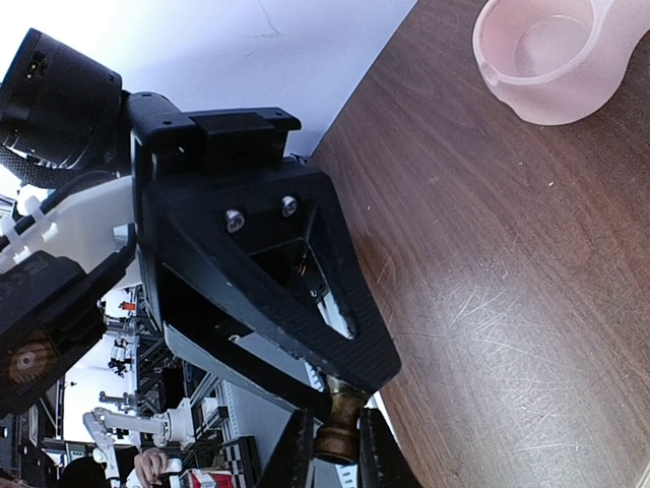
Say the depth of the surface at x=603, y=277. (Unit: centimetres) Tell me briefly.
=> From where the picture was taken, the surface at x=603, y=277 is about 21 centimetres away.
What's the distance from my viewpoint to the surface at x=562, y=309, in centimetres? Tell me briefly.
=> The surface at x=562, y=309 has a depth from the camera of 23 centimetres.
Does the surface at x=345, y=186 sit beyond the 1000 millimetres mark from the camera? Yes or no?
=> no
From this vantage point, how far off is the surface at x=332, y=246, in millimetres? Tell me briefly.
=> The distance from the camera to the surface at x=332, y=246 is 116 millimetres.
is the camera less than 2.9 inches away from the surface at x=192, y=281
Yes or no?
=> no
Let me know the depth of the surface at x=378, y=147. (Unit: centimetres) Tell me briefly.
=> Looking through the camera, the surface at x=378, y=147 is about 47 centimetres away.
